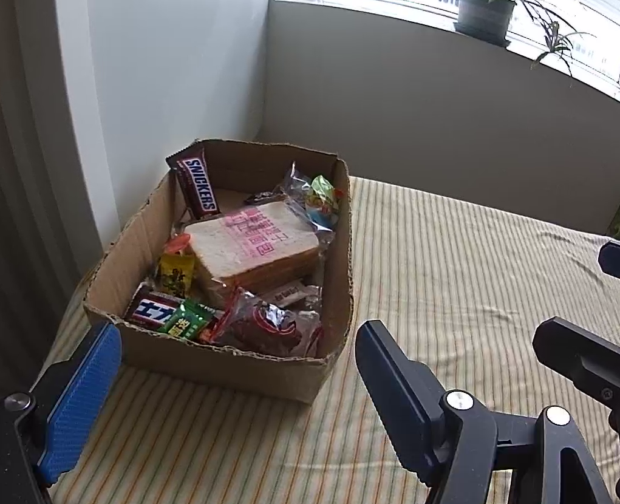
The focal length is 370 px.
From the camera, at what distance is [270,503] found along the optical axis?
18.8 centimetres

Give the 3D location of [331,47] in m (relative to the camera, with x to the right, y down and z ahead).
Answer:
(0.064, -0.442, 0.734)

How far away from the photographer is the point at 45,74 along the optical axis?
182 mm

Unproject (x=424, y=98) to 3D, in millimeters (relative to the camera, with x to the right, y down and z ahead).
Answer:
(275, -340, 779)

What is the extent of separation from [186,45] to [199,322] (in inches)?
12.72

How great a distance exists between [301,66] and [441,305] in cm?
64.9

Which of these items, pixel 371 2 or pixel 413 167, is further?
pixel 371 2

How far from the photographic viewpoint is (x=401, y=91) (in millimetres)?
778

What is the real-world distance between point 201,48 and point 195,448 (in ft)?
1.46

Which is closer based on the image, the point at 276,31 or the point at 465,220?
the point at 465,220

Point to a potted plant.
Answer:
(486, 5)

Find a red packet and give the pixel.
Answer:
[266, 322]

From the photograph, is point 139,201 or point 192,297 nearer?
point 192,297

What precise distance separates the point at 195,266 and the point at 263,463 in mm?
160

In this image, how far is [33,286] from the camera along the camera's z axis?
0.34 meters

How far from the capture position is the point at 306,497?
195mm

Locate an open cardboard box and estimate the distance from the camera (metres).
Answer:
(323, 258), 0.326 metres

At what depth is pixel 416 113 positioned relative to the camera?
80.6 cm

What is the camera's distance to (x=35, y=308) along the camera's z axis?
13.96 inches

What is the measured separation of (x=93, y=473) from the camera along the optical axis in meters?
0.17
